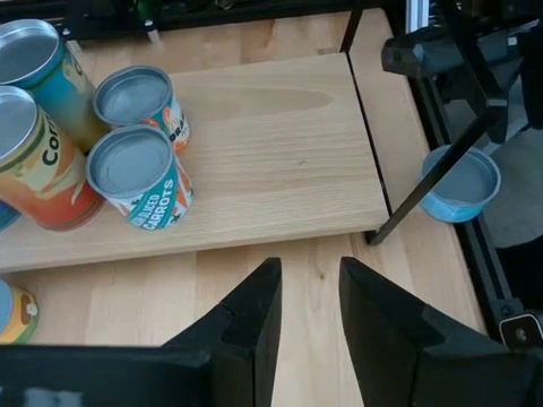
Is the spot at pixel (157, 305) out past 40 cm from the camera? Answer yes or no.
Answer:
No
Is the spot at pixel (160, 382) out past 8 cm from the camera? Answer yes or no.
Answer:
No
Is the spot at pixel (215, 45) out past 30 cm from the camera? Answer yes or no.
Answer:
Yes
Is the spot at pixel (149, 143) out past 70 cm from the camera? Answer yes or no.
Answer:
No
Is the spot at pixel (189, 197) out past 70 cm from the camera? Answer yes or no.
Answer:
No
